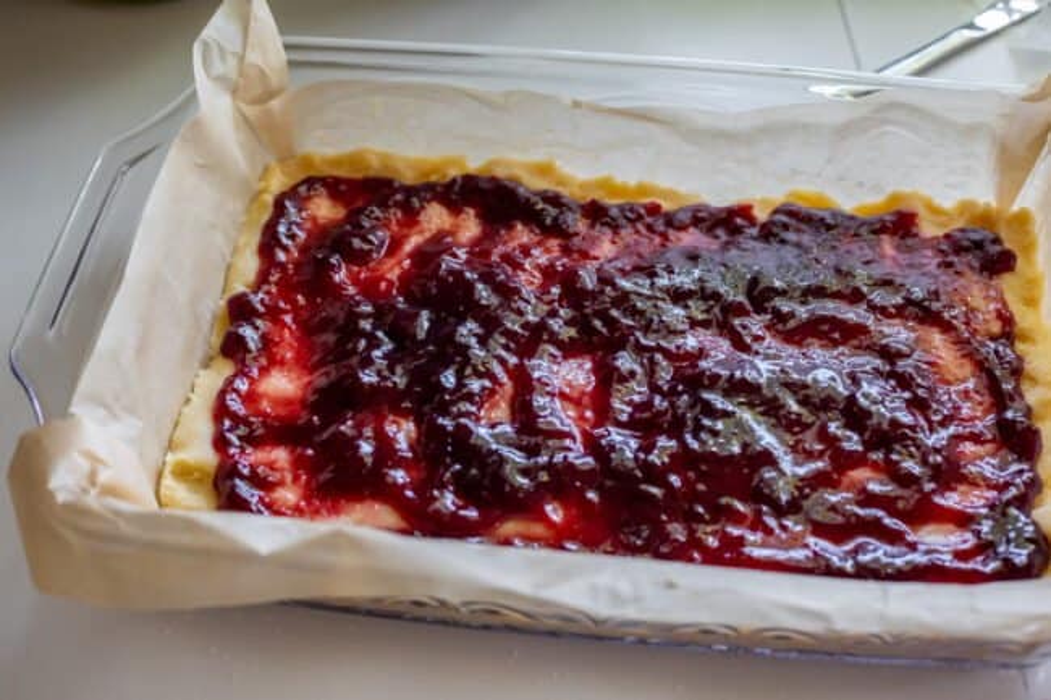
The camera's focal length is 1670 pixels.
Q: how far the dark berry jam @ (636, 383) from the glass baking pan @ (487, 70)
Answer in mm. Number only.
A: 153
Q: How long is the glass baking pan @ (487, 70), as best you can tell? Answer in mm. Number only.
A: 379
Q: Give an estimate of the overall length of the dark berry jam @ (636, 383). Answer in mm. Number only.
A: 266
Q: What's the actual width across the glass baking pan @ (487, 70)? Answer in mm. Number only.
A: 203
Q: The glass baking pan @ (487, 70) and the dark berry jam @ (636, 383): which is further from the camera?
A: glass baking pan
